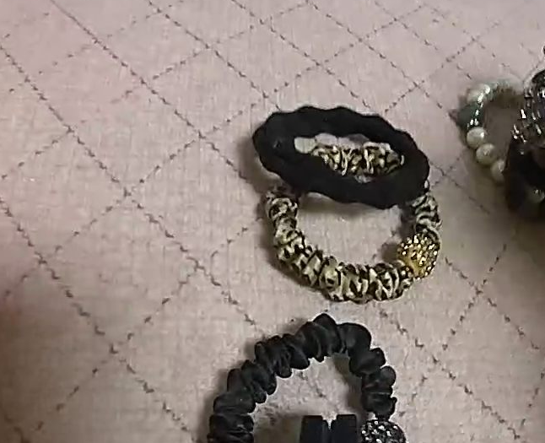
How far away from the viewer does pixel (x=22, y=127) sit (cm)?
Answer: Pixel (x=22, y=127) lies at roughly 16.4 cm from the camera.
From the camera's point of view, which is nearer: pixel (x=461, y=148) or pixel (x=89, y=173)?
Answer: Comparing pixel (x=461, y=148) and pixel (x=89, y=173), the smaller distance from the camera belongs to pixel (x=89, y=173).
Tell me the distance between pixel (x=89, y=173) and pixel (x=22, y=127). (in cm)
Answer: Between pixel (x=89, y=173) and pixel (x=22, y=127), the distance is 3.4 cm.
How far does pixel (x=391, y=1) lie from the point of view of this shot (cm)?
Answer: The distance between the lens and pixel (x=391, y=1) is 25.8 cm.
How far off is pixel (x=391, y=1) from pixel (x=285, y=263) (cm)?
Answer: The distance of pixel (x=285, y=263) from pixel (x=391, y=1) is about 18.1 cm.
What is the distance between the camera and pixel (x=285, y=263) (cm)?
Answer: Measured from the camera, pixel (x=285, y=263) is 15.0 cm away.
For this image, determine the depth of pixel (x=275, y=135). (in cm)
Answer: Measured from the camera, pixel (x=275, y=135) is 16.7 cm away.
